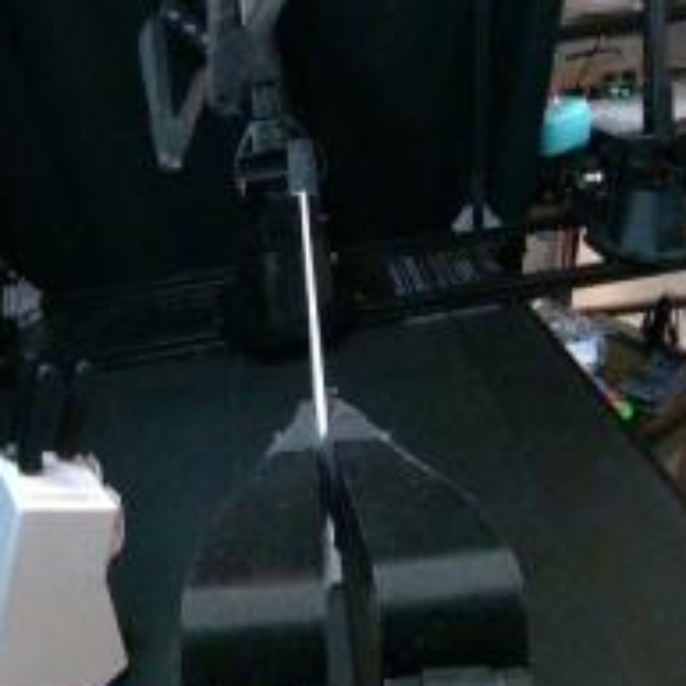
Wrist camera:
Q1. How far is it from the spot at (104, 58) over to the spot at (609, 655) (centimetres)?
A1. Approx. 81.1 centimetres

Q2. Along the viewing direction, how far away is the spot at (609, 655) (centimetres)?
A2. Approx. 38.4 centimetres

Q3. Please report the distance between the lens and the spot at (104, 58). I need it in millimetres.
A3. Approx. 786 millimetres

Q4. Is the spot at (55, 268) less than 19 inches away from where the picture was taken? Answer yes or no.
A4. No

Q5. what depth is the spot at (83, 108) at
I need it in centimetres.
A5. Approx. 80.5 centimetres

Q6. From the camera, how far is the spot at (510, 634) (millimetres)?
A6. Approx. 76 millimetres

